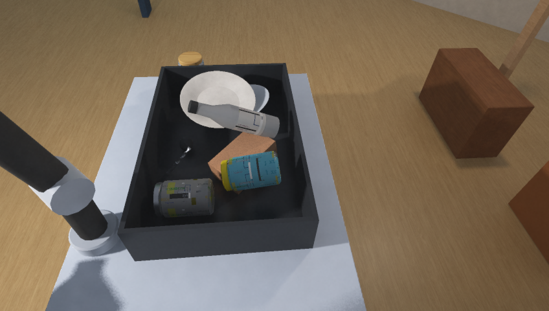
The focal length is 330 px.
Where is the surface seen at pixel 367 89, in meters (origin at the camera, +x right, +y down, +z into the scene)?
(0.665, -0.475, 2.341)

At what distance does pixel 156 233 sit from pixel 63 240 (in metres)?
1.129

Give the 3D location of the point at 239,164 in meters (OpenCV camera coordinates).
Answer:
(-0.079, 0.020, 0.731)

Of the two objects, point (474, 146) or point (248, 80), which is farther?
point (474, 146)

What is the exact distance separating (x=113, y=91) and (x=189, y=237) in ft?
6.333

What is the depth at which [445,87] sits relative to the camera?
195.9cm

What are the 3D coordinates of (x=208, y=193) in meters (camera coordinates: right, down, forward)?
(-0.151, 0.087, 0.752)

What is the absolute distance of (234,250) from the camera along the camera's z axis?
72.9cm

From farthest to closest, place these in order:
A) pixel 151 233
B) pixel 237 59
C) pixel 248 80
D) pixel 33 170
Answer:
pixel 237 59
pixel 248 80
pixel 151 233
pixel 33 170

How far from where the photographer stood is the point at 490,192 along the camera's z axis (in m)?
1.731

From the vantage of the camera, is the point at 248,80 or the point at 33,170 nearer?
the point at 33,170

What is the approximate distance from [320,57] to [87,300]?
2.358m

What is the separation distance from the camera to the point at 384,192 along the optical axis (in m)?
1.714

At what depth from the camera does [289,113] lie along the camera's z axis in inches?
38.33

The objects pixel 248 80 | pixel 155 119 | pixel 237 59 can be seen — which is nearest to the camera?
pixel 155 119

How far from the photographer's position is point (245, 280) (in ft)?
2.303

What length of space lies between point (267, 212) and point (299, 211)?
3.20 inches

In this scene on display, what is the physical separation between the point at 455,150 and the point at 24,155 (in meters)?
1.990

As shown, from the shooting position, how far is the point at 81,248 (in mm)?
706

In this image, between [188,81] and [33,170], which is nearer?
[33,170]

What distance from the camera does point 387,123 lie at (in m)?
2.090

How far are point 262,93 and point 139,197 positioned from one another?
478 millimetres

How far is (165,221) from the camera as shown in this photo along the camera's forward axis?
0.791 meters
